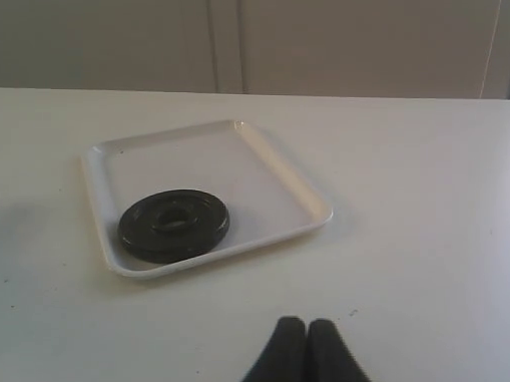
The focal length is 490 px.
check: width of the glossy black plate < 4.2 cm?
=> no
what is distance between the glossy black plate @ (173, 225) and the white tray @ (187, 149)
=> about 16.9 cm
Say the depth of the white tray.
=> about 57.3 cm
